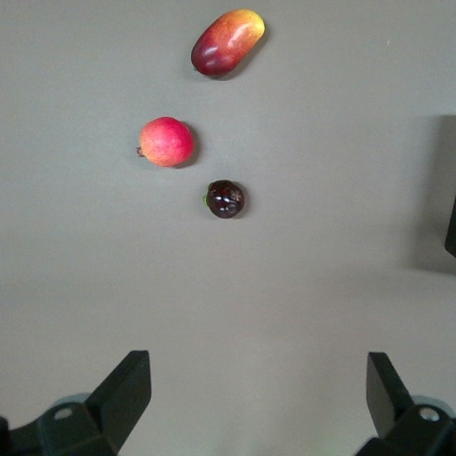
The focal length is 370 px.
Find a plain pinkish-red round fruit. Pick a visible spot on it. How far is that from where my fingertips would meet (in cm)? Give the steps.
Where the fingertips would meet: at (258, 371), depth: about 16.4 cm
Plain pinkish-red round fruit: at (165, 138), depth: about 54.2 cm
Forward = object depth - fingertip depth = 54.2 - 16.4 = 37.8 cm
Right of the fingertips: about -16.0 cm
Down from the fingertips: about -20.1 cm
Distance = sqrt(forward^2 + right^2 + down^2) = sqrt(37.8^2 + (-16.0)^2 + (-20.1)^2) = 45.7 cm
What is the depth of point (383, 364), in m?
0.138
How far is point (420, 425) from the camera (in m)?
0.100
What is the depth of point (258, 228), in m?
0.621
